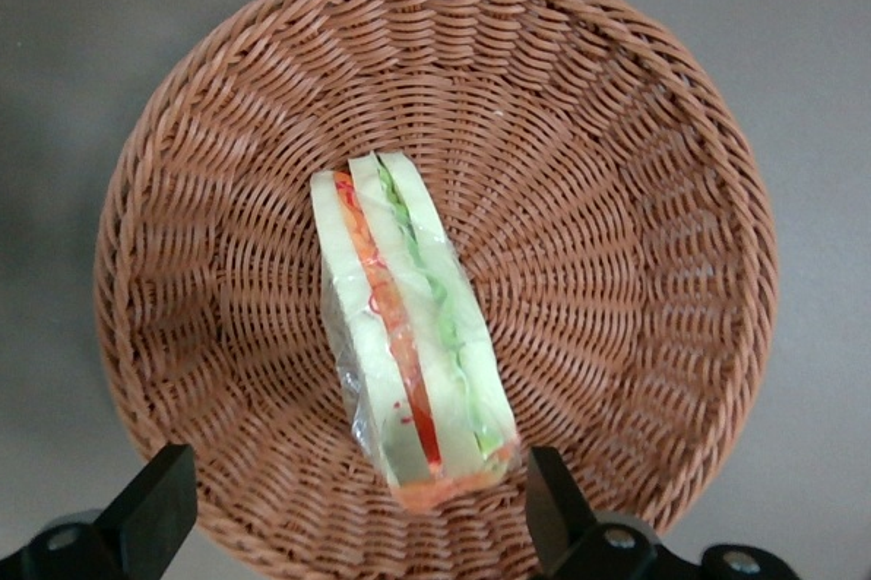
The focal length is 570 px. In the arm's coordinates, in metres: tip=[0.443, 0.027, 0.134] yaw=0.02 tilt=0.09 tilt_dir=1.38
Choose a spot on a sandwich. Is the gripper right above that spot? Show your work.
Sandwich: at (404, 342)
Spot straight below the gripper: (368, 429)
Gap right in the image ≈ 0.013 m
Gap up in the image ≈ 0.026 m
Image right, in the arm's axes = (cos(yaw), sin(yaw)) = (cos(0.02), sin(0.02)) = (1.000, 0.020)
Image up, in the arm's axes = (-sin(yaw), cos(yaw)) = (-0.020, 1.000)
Move = gap right × image right + gap up × image up = 0.013 × (1.000, 0.020) + 0.026 × (-0.020, 1.000) = (0.012, 0.026) m
New position = tip + move = (0.443, 0.027) + (0.012, 0.026) = (0.455, 0.053) m
Length of the move = √(0.012² + 0.026²) = 0.029 m
Lined up (within 0.02 m)? 0.029 ≥ 0.02, so no
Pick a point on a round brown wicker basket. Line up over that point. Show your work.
Round brown wicker basket: at (623, 208)
Spot straight below the gripper: (368, 429)
Gap right in the image ≈ 0.123 m
Gap up in the image ≈ 0.075 m
Image right, in the arm's axes = (cos(yaw), sin(yaw)) = (cos(0.02), sin(0.02)) = (1.000, 0.020)
Image up, in the arm's axes = (-sin(yaw), cos(yaw)) = (-0.020, 1.000)
Move = gap right × image right + gap up × image up = 0.123 × (1.000, 0.020) + 0.075 × (-0.020, 1.000) = (0.121, 0.077) m
New position = tip + move = (0.443, 0.027) + (0.121, 0.077) = (0.564, 0.104) m
Length of the move = √(0.121² + 0.077²) = 0.143 m
Lined up before the move (within 0.02 m)? 0.143 ≥ 0.02, so no
